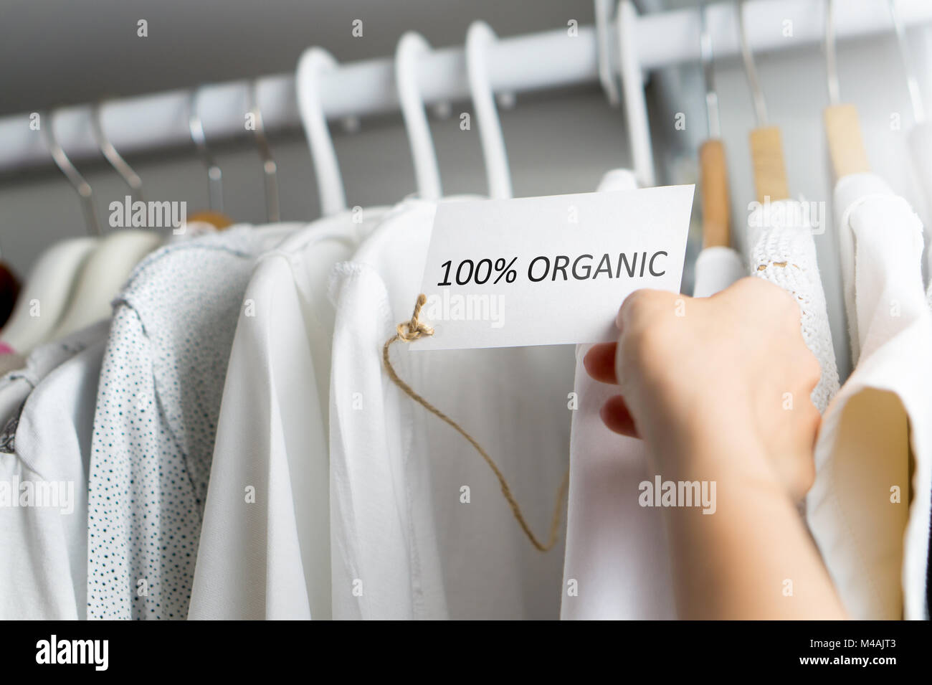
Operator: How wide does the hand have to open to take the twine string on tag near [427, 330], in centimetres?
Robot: 0.3 cm
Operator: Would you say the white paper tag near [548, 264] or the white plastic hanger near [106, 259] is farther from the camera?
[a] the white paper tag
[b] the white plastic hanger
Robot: [b]
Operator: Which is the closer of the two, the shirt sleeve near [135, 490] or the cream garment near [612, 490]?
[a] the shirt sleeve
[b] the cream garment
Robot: [b]
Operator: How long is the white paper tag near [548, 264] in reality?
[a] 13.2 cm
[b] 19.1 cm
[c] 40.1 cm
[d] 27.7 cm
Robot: [a]
